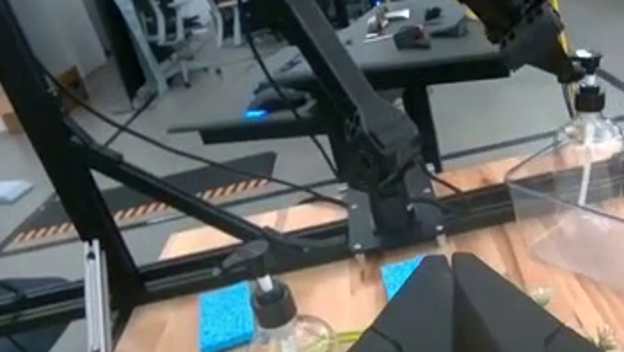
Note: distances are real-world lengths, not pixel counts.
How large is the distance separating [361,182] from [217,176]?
276.8 cm

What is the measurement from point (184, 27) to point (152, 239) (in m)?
3.193

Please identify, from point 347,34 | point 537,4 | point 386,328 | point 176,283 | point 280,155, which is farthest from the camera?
point 280,155

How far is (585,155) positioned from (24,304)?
2.481 ft

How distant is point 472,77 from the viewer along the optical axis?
0.978 metres

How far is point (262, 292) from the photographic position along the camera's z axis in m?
0.424

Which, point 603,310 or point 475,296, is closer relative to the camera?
point 475,296

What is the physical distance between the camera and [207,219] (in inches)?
29.08

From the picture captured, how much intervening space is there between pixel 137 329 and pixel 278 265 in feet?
0.610

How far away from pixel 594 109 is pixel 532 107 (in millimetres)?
2809

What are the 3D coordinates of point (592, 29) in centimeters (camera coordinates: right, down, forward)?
(220.3, -115.6, 425.7)

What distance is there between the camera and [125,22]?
5.348 meters

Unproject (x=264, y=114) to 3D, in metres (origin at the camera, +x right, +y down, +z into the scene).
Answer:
(-0.092, -0.124, 1.196)

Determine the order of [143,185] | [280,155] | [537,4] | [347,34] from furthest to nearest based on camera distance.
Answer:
[280,155]
[347,34]
[143,185]
[537,4]

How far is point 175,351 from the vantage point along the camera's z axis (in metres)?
0.687

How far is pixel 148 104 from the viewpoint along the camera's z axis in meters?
5.394

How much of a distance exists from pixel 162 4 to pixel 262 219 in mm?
5055

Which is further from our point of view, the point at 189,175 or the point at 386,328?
the point at 189,175

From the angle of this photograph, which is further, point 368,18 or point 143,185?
point 368,18

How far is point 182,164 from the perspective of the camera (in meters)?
3.672

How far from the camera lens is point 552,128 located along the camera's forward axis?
2852 mm

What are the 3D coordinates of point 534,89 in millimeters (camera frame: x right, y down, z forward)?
(1369, -533, 3396)

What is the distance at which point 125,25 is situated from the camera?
17.787 ft
